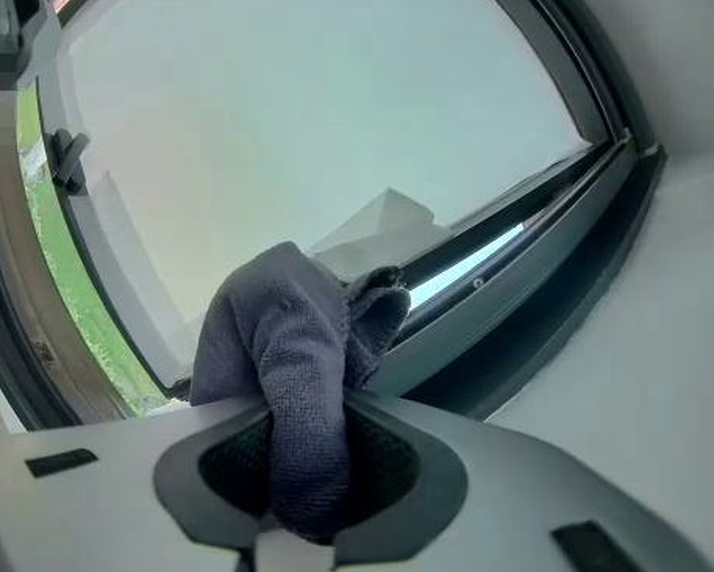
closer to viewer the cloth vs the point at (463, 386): The cloth
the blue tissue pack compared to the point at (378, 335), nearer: Not in view
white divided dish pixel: Not found
